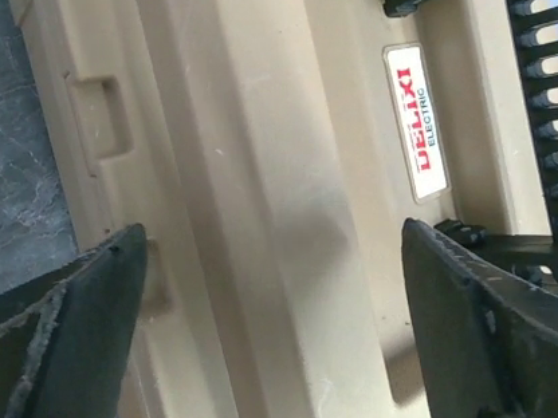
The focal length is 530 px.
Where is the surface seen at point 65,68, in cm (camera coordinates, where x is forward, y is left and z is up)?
(14.4, 6.0, 3.9)

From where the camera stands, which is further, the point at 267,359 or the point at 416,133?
the point at 416,133

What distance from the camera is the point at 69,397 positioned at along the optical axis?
97 mm

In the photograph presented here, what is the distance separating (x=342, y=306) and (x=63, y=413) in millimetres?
86

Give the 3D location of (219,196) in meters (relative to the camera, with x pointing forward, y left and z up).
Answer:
(0.147, 0.017, 0.004)

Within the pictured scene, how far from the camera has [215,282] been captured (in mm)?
157

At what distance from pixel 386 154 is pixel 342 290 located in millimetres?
63

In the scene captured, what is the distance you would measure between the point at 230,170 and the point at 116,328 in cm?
5.0

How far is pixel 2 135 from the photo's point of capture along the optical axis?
0.976 ft

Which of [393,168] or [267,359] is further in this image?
[393,168]

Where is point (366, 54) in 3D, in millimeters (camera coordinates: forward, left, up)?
(193, -33, 58)

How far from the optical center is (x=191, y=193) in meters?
0.15

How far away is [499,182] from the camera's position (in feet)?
0.69

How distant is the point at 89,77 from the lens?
14.3 cm

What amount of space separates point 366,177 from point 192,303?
0.08 metres

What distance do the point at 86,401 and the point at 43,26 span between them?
0.10 metres

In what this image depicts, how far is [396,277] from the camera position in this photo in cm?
20.3

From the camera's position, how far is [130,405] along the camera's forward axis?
163mm

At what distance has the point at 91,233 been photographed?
164mm

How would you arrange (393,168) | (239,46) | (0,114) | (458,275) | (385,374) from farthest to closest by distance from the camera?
(0,114) > (393,168) > (385,374) > (239,46) > (458,275)

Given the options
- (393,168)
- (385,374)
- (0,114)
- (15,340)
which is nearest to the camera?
(15,340)

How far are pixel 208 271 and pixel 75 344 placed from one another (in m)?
0.06

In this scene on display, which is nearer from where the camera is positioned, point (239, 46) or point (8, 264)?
point (239, 46)
